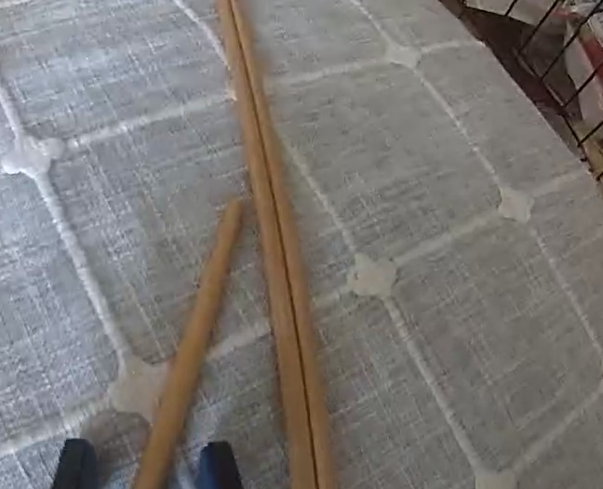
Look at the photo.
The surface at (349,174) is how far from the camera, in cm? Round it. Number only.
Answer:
18
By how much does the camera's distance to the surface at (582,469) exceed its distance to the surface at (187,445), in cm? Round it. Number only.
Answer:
4
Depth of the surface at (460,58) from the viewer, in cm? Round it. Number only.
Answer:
23
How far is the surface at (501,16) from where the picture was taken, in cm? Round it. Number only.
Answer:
44
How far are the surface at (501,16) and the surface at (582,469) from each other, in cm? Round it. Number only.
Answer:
39
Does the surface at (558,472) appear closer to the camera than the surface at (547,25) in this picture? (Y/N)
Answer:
Y
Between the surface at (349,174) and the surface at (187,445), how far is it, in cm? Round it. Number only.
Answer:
9
